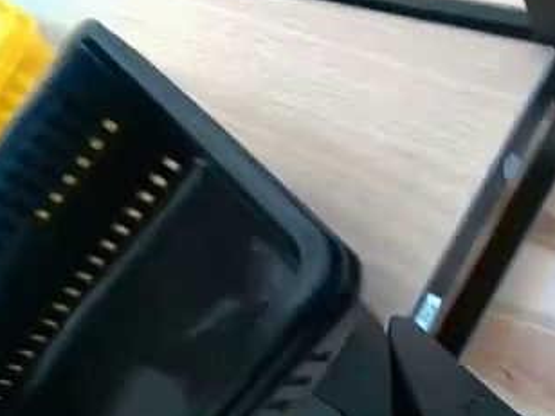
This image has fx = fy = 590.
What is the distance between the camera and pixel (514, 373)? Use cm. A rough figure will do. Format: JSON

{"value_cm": 17}

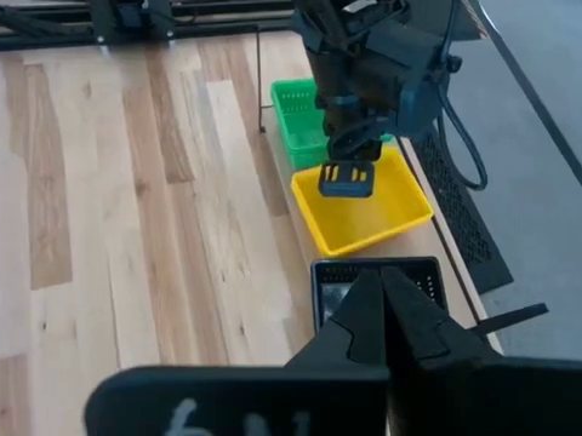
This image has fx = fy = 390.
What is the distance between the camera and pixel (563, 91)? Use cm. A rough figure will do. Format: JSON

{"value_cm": 200}

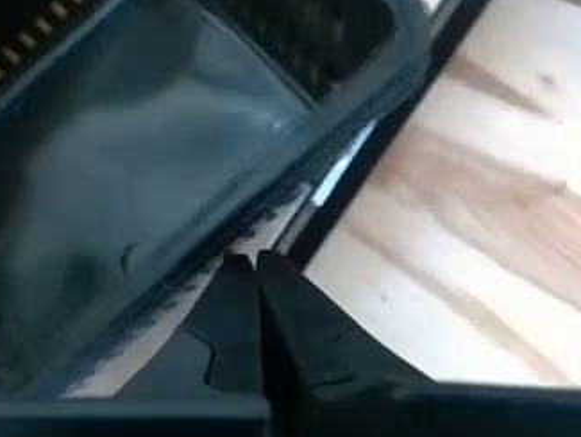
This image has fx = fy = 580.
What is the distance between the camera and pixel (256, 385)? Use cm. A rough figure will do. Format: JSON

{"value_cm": 6}

